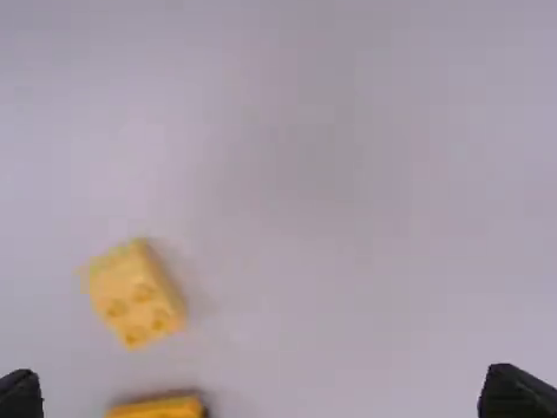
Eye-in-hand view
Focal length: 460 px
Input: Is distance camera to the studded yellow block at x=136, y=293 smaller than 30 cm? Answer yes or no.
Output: yes
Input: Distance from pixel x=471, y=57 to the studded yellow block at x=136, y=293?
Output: 20.0 cm
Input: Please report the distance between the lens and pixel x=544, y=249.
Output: 25.1 cm
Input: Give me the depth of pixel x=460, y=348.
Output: 26.0 cm
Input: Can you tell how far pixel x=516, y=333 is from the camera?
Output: 26.0 cm
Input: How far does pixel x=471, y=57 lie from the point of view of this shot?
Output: 23.0 cm
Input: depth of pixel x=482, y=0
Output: 22.5 cm
